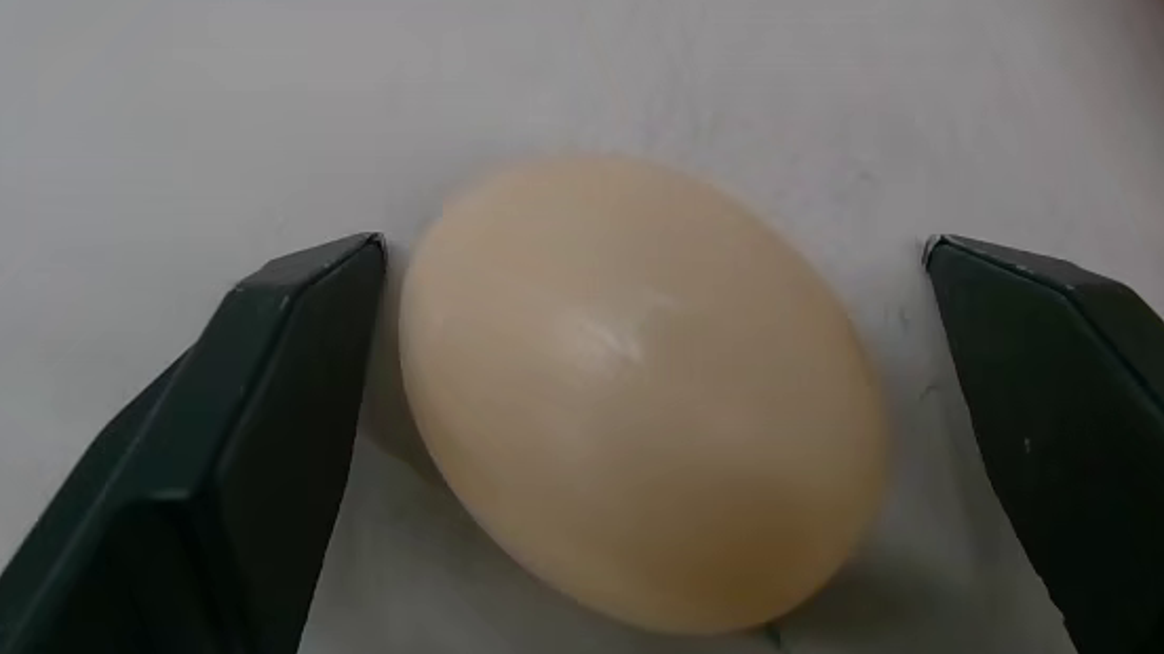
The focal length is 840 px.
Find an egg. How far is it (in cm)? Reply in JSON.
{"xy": [642, 387], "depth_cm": 6.8}
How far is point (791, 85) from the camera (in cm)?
11.5
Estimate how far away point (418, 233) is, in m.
0.103
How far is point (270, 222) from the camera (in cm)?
10.1
